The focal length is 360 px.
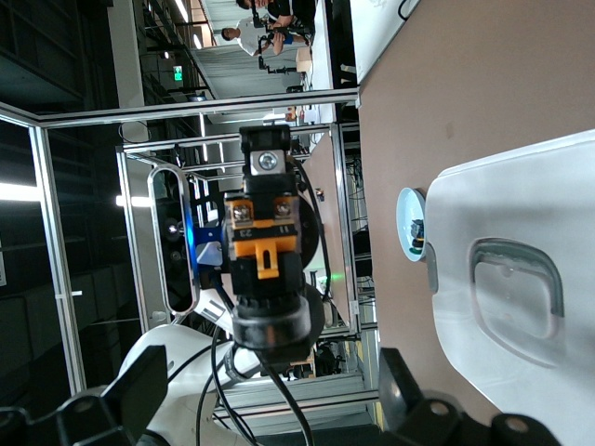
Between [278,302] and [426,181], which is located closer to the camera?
[278,302]

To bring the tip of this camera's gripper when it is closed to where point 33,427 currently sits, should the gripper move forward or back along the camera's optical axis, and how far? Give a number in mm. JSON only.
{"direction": "back", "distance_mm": 60}

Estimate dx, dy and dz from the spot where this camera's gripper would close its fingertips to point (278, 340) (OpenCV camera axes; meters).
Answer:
(-0.002, 0.008, 0.045)

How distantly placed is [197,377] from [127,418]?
45.1 centimetres

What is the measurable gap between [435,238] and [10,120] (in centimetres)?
132.8

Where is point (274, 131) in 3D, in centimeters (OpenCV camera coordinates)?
(-1.6, -5.9, 22.9)

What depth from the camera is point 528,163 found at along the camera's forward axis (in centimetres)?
25.4

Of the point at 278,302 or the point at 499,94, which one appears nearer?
the point at 278,302

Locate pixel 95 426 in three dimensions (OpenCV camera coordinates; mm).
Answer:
(-56, 55, 97)

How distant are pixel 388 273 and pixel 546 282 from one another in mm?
975

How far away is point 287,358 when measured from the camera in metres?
0.22

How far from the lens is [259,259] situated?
0.20m

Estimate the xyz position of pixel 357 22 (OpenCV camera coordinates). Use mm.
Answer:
(202, -711, 1257)

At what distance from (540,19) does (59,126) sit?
139.9 cm

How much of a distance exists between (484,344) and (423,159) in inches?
22.85

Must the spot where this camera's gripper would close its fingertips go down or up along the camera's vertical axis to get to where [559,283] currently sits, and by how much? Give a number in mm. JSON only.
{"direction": "up", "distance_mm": 21}

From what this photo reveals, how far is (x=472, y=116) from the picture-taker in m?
0.60

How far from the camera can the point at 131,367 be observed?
128 mm

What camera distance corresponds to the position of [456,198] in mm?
359

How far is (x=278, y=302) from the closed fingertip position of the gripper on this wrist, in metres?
0.05

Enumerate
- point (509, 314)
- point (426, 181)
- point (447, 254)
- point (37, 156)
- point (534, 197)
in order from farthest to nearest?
point (37, 156) → point (426, 181) → point (447, 254) → point (509, 314) → point (534, 197)

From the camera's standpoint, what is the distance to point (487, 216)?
30.9 cm

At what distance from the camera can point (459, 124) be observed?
651 millimetres

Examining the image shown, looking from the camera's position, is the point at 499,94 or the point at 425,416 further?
the point at 499,94

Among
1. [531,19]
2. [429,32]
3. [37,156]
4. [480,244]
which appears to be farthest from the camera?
[37,156]

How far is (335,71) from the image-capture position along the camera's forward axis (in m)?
2.13
